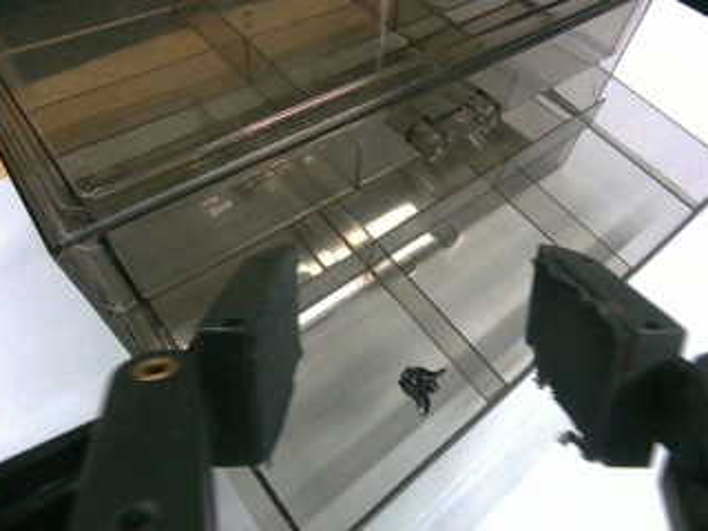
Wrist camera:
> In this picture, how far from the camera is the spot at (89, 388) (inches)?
7.4 inches
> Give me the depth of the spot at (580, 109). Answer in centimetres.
22.1 centimetres
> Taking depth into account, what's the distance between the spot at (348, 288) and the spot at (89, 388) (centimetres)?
11.0 centimetres
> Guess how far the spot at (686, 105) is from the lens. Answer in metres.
0.310 metres
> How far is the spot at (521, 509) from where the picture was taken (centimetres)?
17.1 centimetres
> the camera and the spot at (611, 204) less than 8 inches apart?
No
